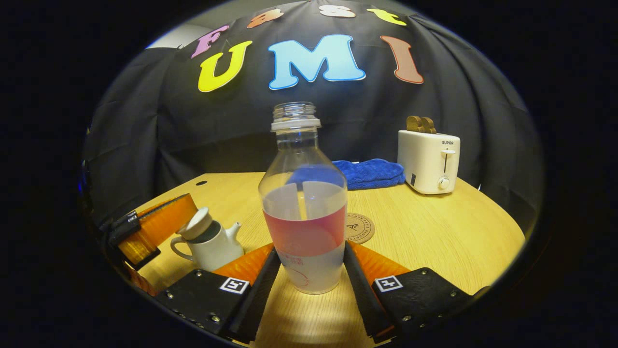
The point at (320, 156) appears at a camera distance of 88 mm.
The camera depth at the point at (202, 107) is 497 mm.
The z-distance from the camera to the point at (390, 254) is 141 mm.
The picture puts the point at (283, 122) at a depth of 78 mm.
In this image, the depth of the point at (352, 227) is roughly 197 mm.
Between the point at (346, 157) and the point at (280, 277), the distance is 430 mm.
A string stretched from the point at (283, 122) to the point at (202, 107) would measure 717 mm.
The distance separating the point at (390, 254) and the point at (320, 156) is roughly 156 mm.
